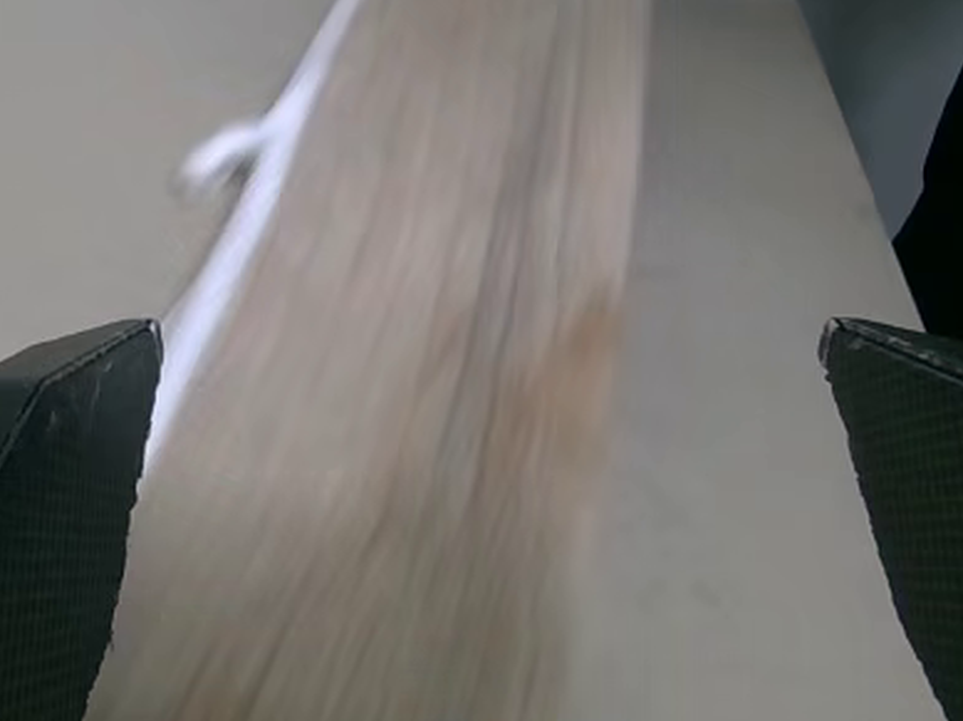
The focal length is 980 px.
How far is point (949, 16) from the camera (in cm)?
83.4
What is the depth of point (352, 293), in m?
0.26
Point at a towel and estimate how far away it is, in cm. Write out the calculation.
Location: (449, 298)
Opposite edges: (196, 275), (611, 361)
Apparent size = √((611 - 196)² + (361 - 275)²) = 424 px
Real size ≈ 10.9 cm
Depth = focal length · real size / apparent size = 980 · 10.9 / 424 = 25.2 cm
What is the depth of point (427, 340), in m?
0.24
